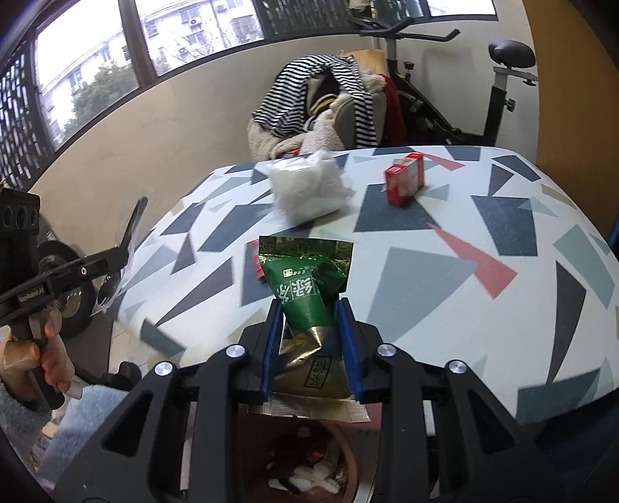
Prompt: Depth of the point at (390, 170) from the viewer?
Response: 0.312 meters.

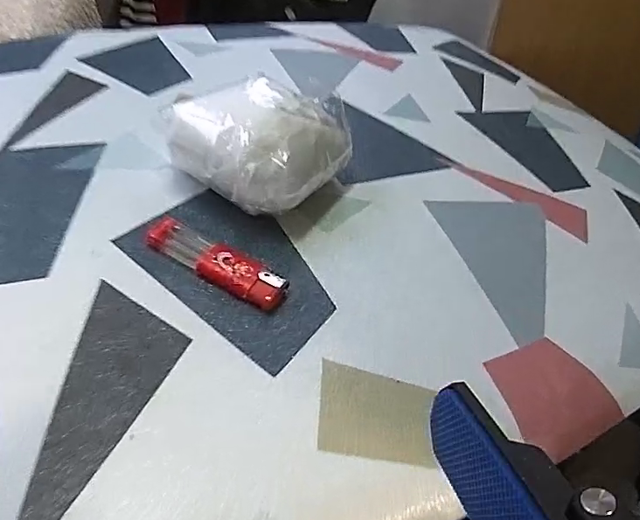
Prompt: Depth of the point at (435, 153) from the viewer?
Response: 0.442 meters.

